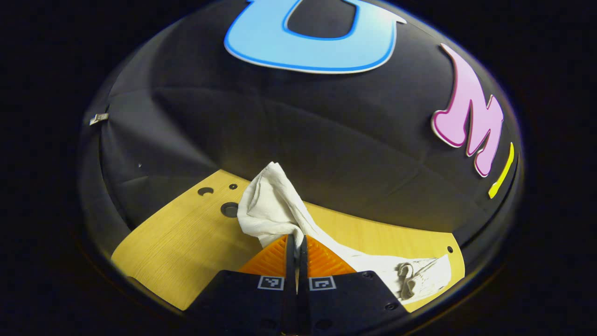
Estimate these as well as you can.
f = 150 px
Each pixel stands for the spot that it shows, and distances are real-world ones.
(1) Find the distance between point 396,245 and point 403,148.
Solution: 32.5 centimetres
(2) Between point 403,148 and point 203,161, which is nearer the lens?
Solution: point 403,148
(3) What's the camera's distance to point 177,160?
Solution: 36.7 centimetres
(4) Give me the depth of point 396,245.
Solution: 31.5 centimetres
